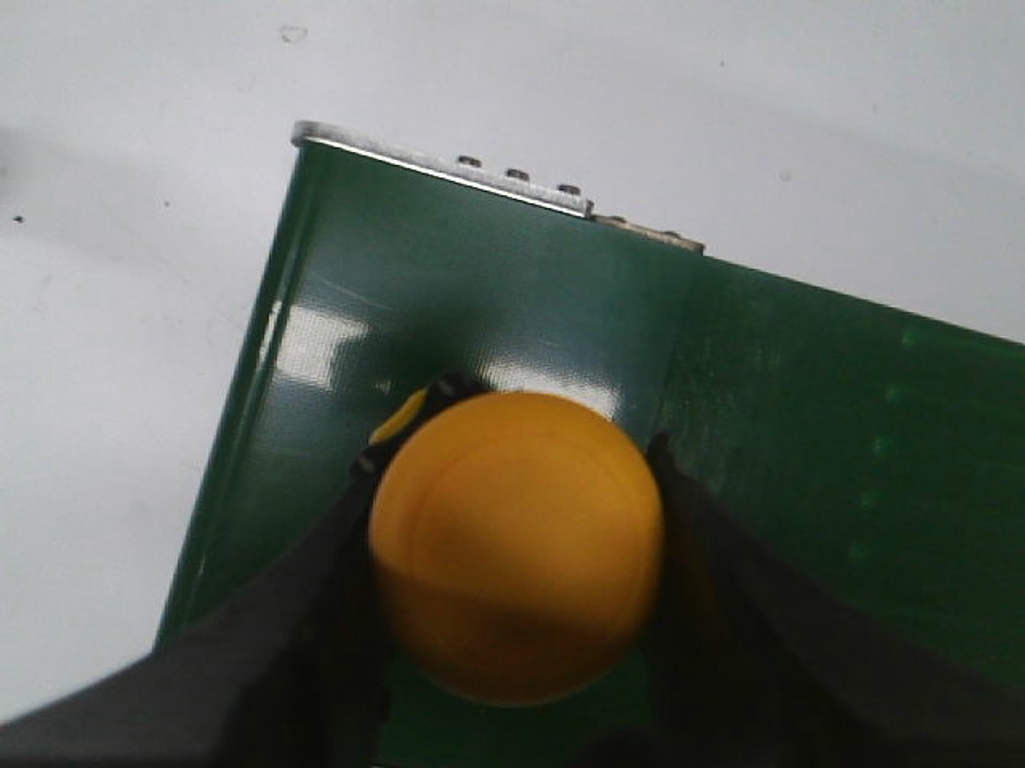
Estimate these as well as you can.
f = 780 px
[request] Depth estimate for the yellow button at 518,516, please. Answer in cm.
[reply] 10.2 cm.
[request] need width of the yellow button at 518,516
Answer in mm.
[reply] 39 mm.
